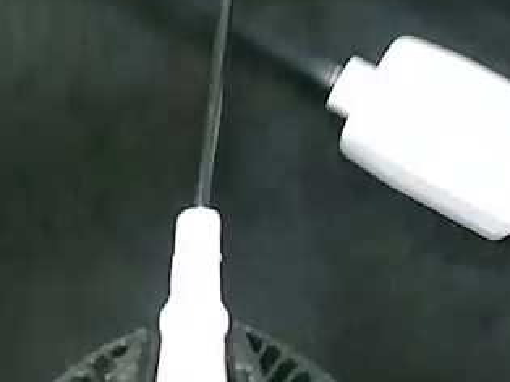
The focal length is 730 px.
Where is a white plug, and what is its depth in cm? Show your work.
Position in the image: (449, 131)
Edge pixels: (411, 196), (481, 66)
Apparent span = sqrt((481 - 411)^2 + (196 - 66)^2) = 148 px
True span: about 3.4 cm
Distance = focal length * true span / apparent span = 730 * 3.4 / 148 = 16.8 cm
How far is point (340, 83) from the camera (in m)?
0.184
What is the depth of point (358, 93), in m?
0.181
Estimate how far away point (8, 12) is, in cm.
19.1
